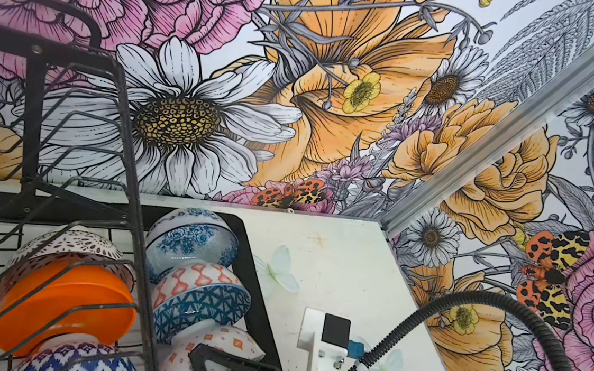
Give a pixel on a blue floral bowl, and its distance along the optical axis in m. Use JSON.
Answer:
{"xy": [191, 239], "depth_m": 0.459}

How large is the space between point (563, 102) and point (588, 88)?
3.7 cm

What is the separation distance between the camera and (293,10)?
398 mm

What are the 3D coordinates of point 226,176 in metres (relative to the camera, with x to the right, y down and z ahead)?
(-0.115, -0.012, 0.566)

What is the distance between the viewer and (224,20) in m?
0.380

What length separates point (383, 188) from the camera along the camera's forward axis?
0.763 meters

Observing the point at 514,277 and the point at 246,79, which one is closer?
the point at 246,79

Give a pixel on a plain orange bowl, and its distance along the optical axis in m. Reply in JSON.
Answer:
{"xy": [62, 304], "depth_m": 0.287}

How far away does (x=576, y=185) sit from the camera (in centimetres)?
62.4

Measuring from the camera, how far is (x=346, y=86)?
50.6cm

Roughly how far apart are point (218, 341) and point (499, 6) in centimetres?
50.9

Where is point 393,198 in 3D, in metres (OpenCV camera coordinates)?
(0.211, 0.030, 0.812)

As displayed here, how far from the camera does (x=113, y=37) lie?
354 millimetres

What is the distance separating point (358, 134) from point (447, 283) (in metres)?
0.389

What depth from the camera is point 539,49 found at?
0.581 m

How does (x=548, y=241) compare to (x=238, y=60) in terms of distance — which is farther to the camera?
(x=548, y=241)

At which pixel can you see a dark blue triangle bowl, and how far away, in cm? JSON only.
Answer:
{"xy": [200, 306], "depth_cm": 35.3}

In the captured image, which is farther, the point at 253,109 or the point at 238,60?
the point at 253,109

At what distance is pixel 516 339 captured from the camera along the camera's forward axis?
0.651 metres

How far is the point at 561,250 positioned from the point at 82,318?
2.348 ft
